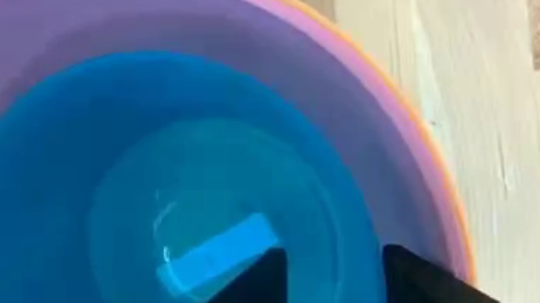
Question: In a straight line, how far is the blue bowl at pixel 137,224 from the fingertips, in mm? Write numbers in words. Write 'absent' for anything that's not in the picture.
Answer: seventy-nine millimetres

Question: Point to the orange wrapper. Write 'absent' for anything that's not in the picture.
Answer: absent

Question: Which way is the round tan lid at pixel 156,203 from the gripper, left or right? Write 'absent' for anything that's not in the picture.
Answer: absent

